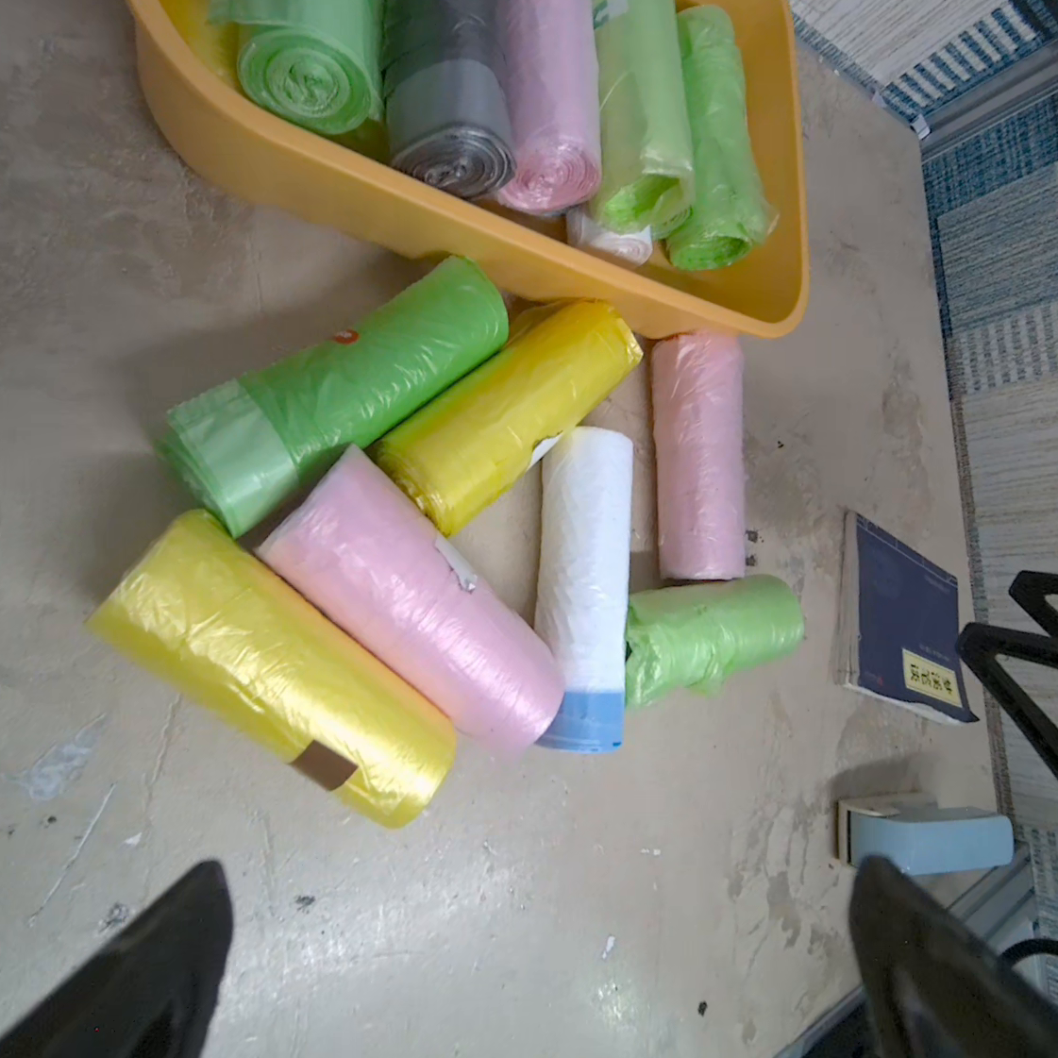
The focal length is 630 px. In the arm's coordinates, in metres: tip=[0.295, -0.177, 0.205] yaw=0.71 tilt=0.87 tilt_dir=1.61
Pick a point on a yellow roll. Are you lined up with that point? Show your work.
Yellow roll: at (266, 660)
Spot straight below the gripper: (282, 752)
Error right in the image ≈ -0.009 m
Error up in the image ≈ 0.028 m
Image right, in the arm's axes = (cos(yaw), sin(yaw)) = (cos(0.71), sin(0.71)) = (0.758, 0.652)
Image up, in the arm's axes = (-sin(yaw), cos(yaw)) = (-0.652, 0.758)
Move = error right × image right + error up × image up = -0.009 × (0.758, 0.652) + 0.028 × (-0.652, 0.758) = (-0.025, 0.015) m
Goal = tip + move = (0.295, -0.177) + (-0.025, 0.015) = (0.270, -0.162) m
Length of the move = √((-0.025)² + 0.015²) = 0.029 m
Lined up (within 0.02 m)? 0.029 ≥ 0.02, so no
